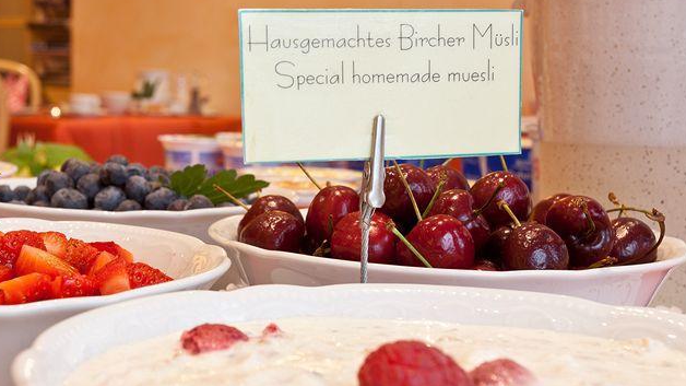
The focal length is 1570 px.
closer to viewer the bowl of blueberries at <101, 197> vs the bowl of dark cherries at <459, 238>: bowl of dark cherries
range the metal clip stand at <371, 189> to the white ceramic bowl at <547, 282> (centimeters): 7.1
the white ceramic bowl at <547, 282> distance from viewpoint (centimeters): 55.1
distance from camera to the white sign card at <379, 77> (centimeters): 56.6
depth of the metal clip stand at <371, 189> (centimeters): 54.5
